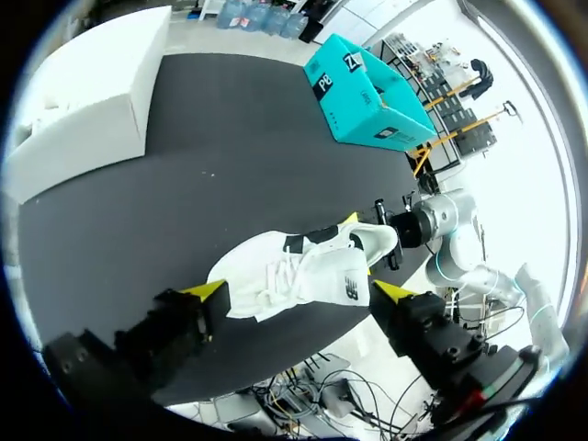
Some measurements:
<question>Is the point at (336, 131) at a shallower depth than the shoe @ (303, 271)? Return a boolean.</question>
<answer>False</answer>
<question>Is the point at (254, 125) at a shallower depth than the point at (307, 104)? Return a boolean.</question>
<answer>True</answer>
<question>Is the point at (254, 214) at a shallower depth than the point at (147, 255)? Return a boolean.</question>
<answer>False</answer>
<question>Is the shoebox @ (362, 100) at a shallower depth than the point at (356, 357)? Return a boolean.</question>
<answer>True</answer>
<question>dist the shoebox @ (362, 100) to the shoe @ (303, 271)? Answer in a sentence.</question>
<answer>That's roughly 36 centimeters.</answer>
